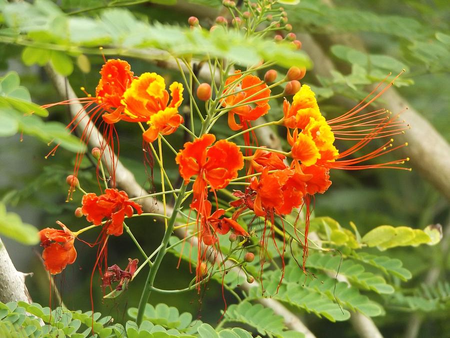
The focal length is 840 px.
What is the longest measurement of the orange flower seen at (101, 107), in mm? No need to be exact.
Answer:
95
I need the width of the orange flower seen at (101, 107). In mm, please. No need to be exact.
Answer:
50
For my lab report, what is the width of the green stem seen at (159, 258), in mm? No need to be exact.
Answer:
4
